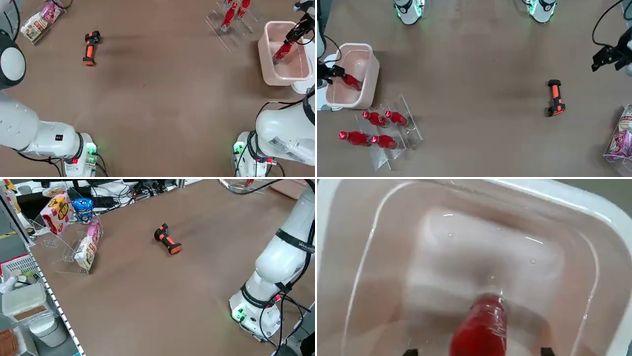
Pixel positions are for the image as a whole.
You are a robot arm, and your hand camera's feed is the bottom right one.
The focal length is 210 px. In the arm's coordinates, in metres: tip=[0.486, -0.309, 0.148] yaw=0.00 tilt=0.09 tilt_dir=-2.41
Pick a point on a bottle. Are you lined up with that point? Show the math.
Bottle: pixel (481, 340)
Spot straight below the gripper: (484, 337)
Gap right in the picture ≈ -0.002 m
Gap up in the picture ≈ -0.001 m
Picture right, in the arm's axes = (cos(yaw), sin(yaw)) = (cos(0.00), sin(0.00)) = (1.000, 0.000)
Picture up, in the arm's axes = (-sin(yaw), cos(yaw)) = (0.000, 1.000)
Move = gap right × picture right + gap up × picture up = -0.002 × (1.000, 0.000) + (-0.001) × (0.000, 1.000) = (-0.002, -0.001) m
Goal = tip + move = (0.486, -0.309) + (-0.002, -0.001) = (0.484, -0.310) m
Length of the move = √((-0.002)² + (-0.001)²) = 0.002 m
Lined up (within 0.02 m)? 0.002 < 0.02, so yes
